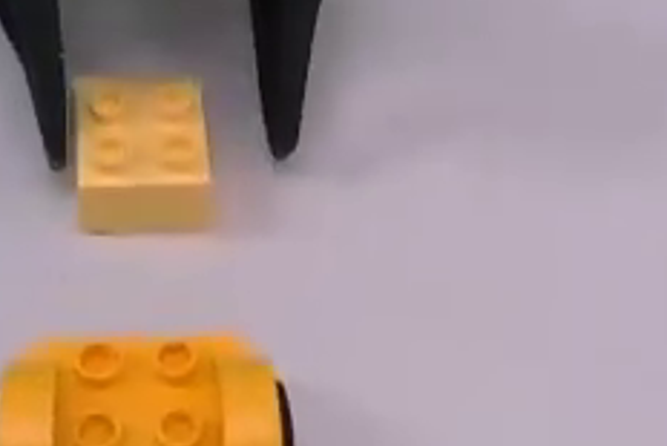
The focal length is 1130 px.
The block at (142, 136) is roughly 3.2 centimeters across.
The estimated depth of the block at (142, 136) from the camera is 27.9 centimeters.
